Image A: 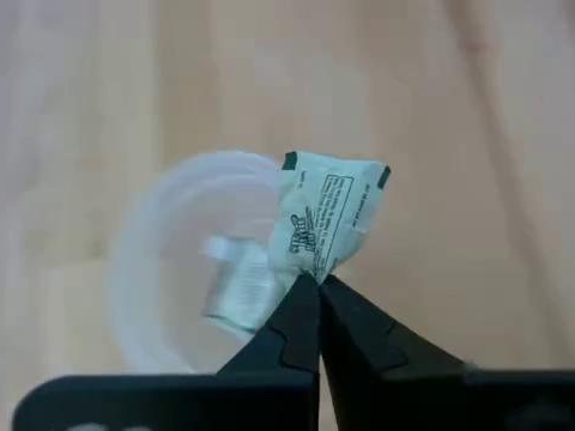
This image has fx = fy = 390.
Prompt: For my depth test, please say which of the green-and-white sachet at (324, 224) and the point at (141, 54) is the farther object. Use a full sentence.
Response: Between the point at (141, 54) and the green-and-white sachet at (324, 224), the one that lies farther from the camera is the point at (141, 54).

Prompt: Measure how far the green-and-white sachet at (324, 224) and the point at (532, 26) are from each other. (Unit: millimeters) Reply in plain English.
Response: Straight-line distance, the green-and-white sachet at (324, 224) to the point at (532, 26): 175 mm.

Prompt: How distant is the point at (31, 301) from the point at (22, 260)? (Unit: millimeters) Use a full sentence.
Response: Between the point at (22, 260) and the point at (31, 301), the distance is 33 mm.

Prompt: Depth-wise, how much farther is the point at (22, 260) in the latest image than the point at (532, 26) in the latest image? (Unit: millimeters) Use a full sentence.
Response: The front-to-back separation from the point at (532, 26) in the latest image back to the point at (22, 260) in the latest image is 78 mm.

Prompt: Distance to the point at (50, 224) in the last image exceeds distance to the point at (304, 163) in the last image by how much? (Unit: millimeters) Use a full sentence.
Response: The difference in camera distance, the point at (50, 224) in the last image minus the point at (304, 163) in the last image, is 160 mm.

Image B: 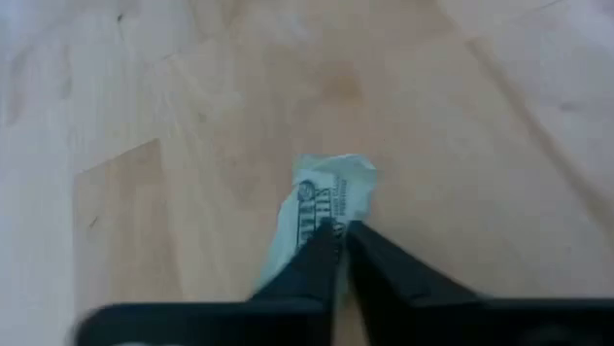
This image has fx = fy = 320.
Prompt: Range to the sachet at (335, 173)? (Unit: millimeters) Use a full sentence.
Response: The sachet at (335, 173) lies at roughly 103 mm from the camera.

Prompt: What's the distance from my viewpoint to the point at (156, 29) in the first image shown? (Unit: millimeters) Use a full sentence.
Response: The point at (156, 29) in the first image shown appears at a camera distance of 285 mm.

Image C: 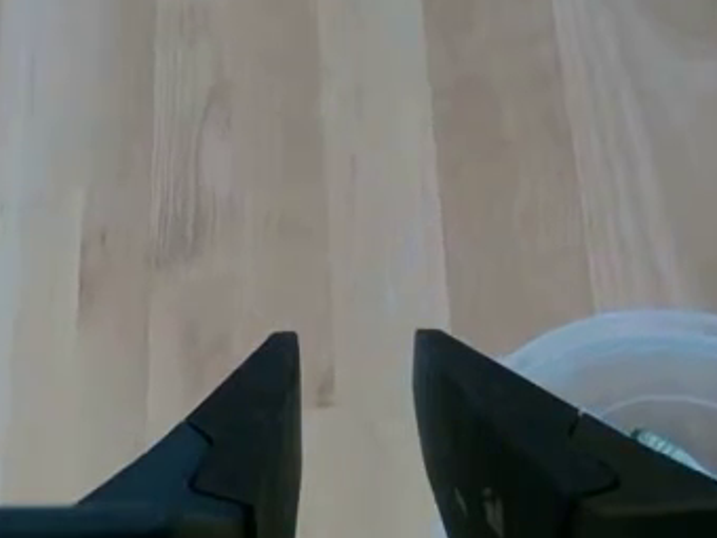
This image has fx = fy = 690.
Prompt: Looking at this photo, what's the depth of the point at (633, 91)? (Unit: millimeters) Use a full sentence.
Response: Measured from the camera, the point at (633, 91) is 232 mm away.

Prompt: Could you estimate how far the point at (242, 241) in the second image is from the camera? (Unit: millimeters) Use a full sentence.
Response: The point at (242, 241) in the second image lies at roughly 111 mm from the camera.

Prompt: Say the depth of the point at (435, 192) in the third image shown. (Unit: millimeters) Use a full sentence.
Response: The estimated depth of the point at (435, 192) in the third image shown from the camera is 256 mm.

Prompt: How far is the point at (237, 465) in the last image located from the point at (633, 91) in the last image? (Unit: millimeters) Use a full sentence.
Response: As the crow flies, the point at (237, 465) in the last image to the point at (633, 91) in the last image is 210 mm.

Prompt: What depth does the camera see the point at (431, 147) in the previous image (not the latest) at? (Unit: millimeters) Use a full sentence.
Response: The point at (431, 147) in the previous image (not the latest) lies at roughly 106 mm from the camera.

